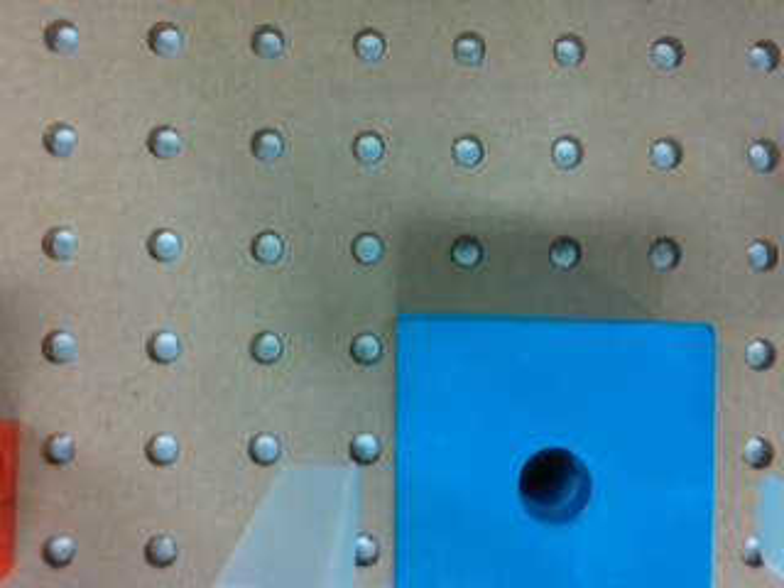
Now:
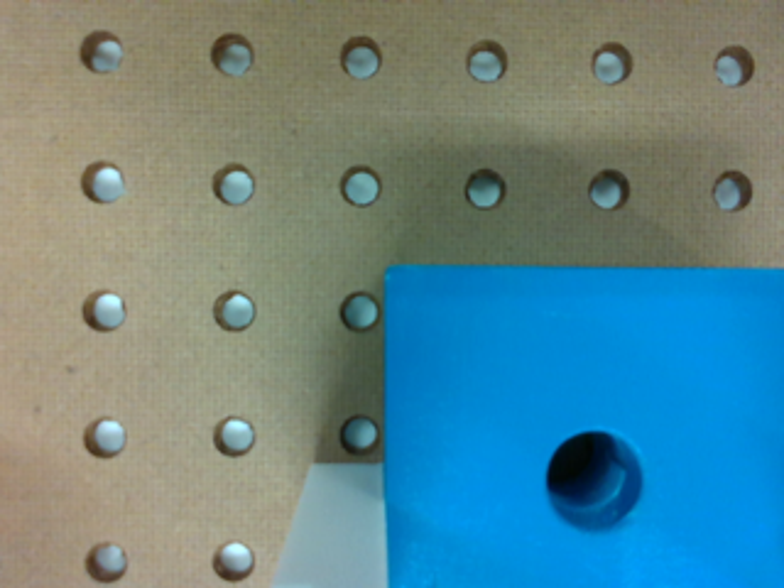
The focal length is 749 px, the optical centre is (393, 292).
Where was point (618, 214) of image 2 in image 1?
[573, 272]
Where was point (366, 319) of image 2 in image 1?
[370, 354]
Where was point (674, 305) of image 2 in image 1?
[606, 347]
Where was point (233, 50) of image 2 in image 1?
[268, 141]
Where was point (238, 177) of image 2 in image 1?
[270, 240]
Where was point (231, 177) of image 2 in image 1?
[264, 240]
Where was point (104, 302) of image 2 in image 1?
[162, 340]
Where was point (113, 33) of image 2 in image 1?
[173, 126]
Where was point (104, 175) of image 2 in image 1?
[164, 238]
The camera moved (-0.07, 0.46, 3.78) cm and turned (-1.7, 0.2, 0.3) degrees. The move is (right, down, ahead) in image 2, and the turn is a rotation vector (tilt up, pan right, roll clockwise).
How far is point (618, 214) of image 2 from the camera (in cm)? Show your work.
In image 1: (573, 272)
Lens distortion: small
Without the rotation = (573, 272) rotated by (1.7, -0.2, -0.3) degrees = (570, 249)
Disparity in x = 570 − 618 = -48 px
Pixels from centre = 570 − 393 = 177 px
Depth = (focal length × move right − pixels from centre × move ahead) / disparity = (749 × (-0.07) − 177 × 3.78) / (-48) = (-52.43 − 669.06) / (-48) = -721.49 / (-48) = 15.0 cm
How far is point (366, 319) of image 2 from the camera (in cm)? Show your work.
In image 1: (370, 354)
Lens distortion: small
Without the rotation = (370, 354) rotated by (1.7, -0.2, -0.3) degrees = (368, 332)
Disparity in y = 332 − 319 = 13 px
Pixels from centre = 332 − 292 = 40 px
Depth = (focal length × move down − pixels from centre × move ahead) / disparity = (749 × 0.46 − 40 × 3.78) / 13 = (344.54 − 151.2) / 13 = 193.34 / 13 = 14.9 cm
